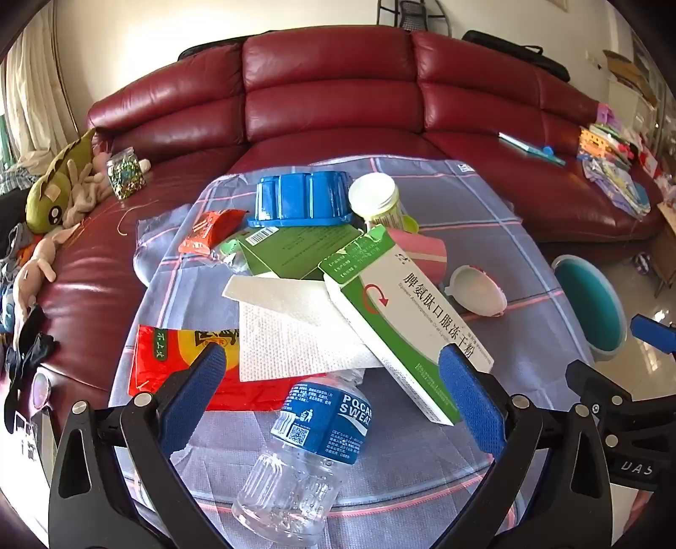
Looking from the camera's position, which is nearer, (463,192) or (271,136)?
(463,192)

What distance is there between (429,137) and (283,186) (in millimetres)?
862

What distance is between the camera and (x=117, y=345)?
0.288 m

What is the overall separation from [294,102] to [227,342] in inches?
37.00

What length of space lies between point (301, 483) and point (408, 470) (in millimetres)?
89

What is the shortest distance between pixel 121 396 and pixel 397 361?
29.9 cm

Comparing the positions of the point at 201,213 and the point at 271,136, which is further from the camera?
the point at 271,136

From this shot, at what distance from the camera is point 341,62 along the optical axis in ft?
2.483

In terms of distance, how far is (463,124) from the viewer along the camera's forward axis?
84.5 cm

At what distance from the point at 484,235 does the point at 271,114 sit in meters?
0.881

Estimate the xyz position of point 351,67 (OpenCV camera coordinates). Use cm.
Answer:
(8.1, -80.7, 77.2)

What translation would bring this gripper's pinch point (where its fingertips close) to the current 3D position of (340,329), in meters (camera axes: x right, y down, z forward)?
(0.008, 0.007, 0.066)

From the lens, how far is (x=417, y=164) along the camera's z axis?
48.6 cm

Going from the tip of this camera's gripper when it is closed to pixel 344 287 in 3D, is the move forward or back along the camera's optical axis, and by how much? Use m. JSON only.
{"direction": "forward", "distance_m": 0.046}

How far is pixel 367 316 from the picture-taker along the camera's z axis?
173 millimetres

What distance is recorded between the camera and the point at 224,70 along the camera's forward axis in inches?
29.11

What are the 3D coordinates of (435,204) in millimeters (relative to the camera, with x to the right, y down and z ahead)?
(172, -116, 393)

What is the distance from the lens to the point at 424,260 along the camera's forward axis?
0.242 m

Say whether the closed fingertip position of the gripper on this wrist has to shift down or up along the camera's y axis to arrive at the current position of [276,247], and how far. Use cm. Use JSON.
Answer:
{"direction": "up", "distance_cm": 6.2}

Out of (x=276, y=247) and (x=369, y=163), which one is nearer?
(x=276, y=247)

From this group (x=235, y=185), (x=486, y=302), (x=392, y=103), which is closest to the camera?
(x=486, y=302)

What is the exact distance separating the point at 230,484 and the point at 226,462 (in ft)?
0.069

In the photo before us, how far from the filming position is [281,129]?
0.863 m

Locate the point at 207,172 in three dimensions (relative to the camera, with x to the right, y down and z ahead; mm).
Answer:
(-374, -312, 683)

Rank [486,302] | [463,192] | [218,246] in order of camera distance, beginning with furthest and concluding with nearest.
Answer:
[463,192] → [218,246] → [486,302]

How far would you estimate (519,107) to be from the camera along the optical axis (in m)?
0.793

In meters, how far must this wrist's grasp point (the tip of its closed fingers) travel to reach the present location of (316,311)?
0.064
